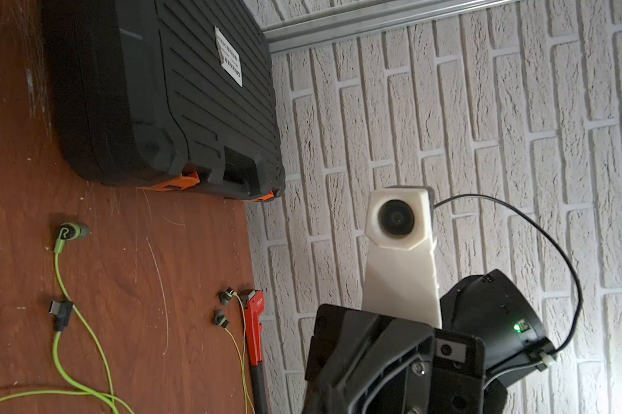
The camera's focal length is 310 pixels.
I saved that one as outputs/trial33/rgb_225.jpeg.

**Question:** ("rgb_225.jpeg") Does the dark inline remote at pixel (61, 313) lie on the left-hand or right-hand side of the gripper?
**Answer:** left

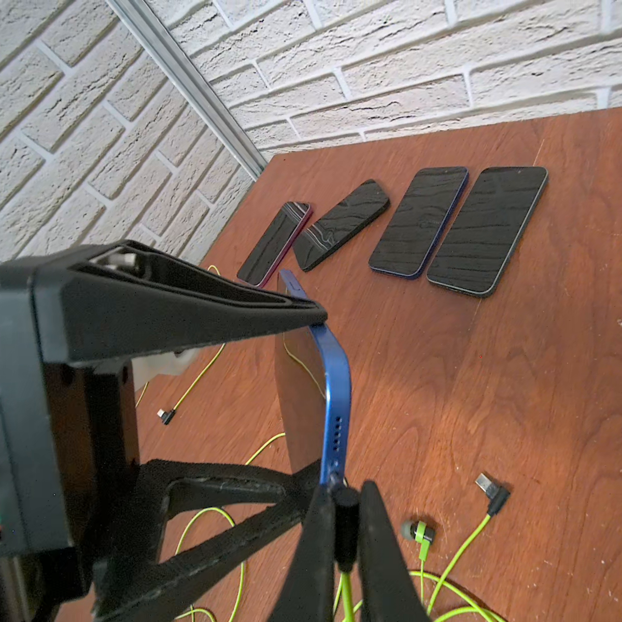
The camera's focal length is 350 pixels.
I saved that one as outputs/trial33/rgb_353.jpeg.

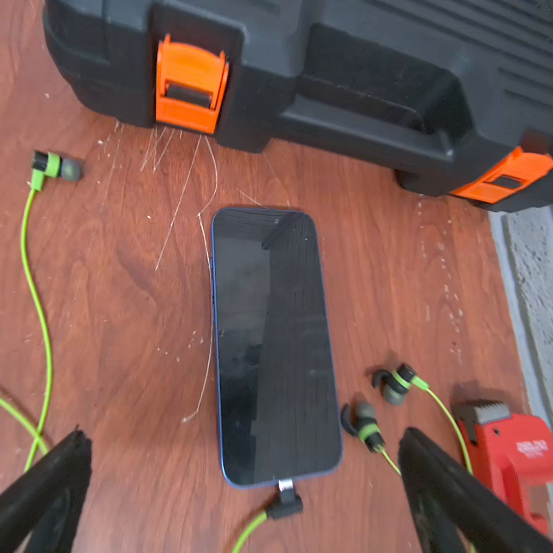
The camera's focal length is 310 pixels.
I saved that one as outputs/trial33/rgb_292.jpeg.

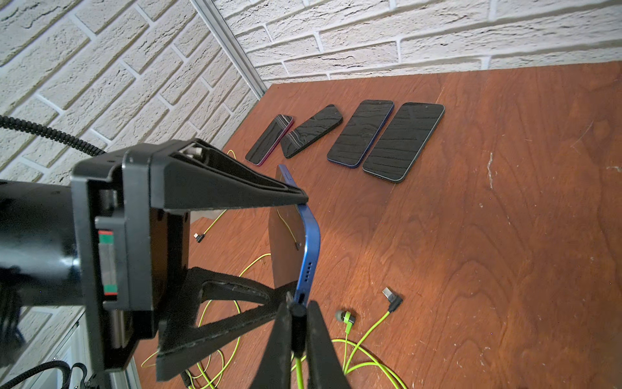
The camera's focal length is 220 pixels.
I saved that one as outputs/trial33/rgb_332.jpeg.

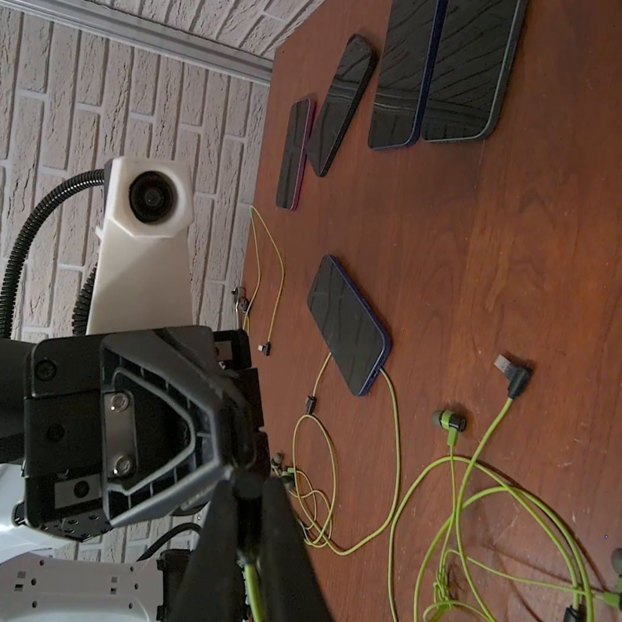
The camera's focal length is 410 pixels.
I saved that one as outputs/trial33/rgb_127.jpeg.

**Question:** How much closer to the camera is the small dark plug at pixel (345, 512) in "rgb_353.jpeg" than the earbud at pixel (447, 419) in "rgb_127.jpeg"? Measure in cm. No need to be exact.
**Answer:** 20

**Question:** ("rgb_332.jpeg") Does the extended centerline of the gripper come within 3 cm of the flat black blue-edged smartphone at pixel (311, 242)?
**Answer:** Yes

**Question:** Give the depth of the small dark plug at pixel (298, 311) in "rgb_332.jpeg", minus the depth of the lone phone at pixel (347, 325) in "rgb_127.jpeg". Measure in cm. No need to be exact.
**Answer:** -33

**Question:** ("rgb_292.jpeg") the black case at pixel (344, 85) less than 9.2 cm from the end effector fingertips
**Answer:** No

